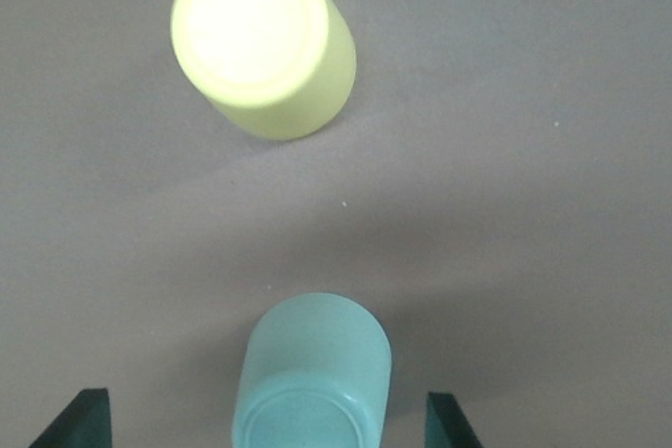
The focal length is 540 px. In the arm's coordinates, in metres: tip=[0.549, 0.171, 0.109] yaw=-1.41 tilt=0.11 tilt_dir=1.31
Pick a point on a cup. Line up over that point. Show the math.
Cup: at (311, 401)
Where the gripper would land: (293, 350)
Offset right in the picture ≈ 0.008 m
Offset up in the picture ≈ -0.013 m
Picture right, in the arm's axes = (cos(yaw), sin(yaw)) = (cos(-1.41), sin(-1.41)) = (0.160, -0.987)
Picture up, in the arm's axes = (-sin(yaw), cos(yaw)) = (0.987, 0.160)
Move = offset right × picture right + offset up × picture up = 0.008 × (0.160, -0.987) + (-0.013) × (0.987, 0.160) = (-0.012, -0.010) m
Target = tip + move = (0.549, 0.171) + (-0.012, -0.010) = (0.537, 0.161) m
Distance to move = √((-0.012)² + (-0.010)²) = 0.016 m
Already lined up (within 0.02 m)? 0.016 < 0.02, so yes
